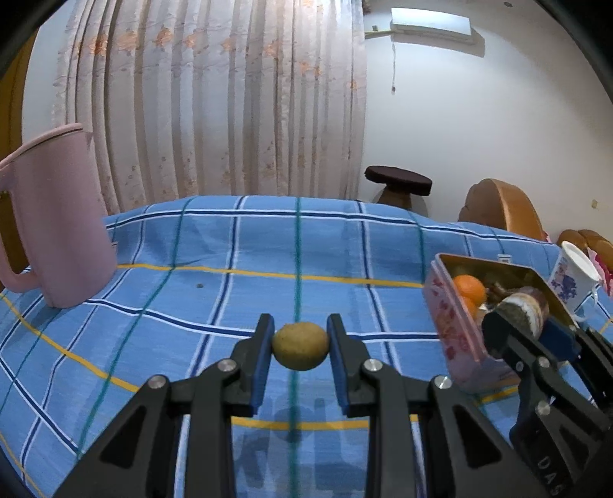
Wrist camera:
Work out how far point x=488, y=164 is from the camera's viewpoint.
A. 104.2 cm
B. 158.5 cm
B
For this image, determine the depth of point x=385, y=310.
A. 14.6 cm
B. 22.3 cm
B
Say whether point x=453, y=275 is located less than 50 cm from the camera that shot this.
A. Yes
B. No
A
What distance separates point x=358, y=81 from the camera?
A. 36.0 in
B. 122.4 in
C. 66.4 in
C
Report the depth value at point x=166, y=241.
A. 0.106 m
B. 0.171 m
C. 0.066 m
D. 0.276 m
D
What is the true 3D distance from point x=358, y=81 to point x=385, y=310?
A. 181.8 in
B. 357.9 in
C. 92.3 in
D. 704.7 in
C
